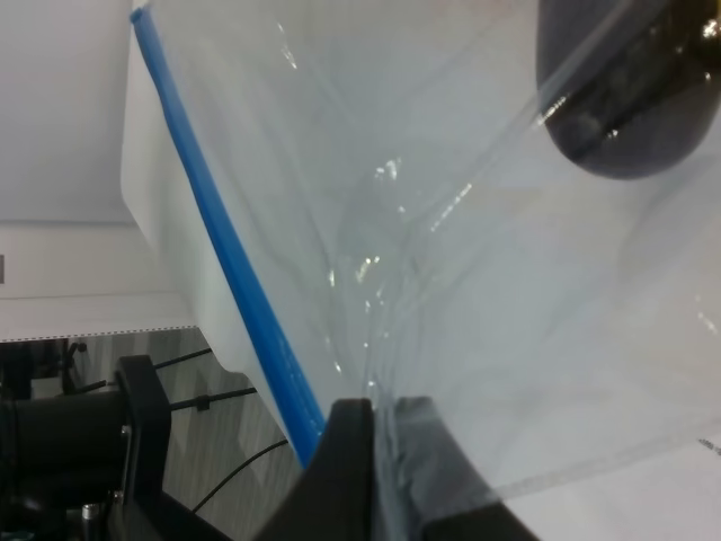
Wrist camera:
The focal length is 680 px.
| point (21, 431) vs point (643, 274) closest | Point (643, 274) |
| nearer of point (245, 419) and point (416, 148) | Point (416, 148) |
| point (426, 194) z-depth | 337 mm |
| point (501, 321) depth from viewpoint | 295 mm |
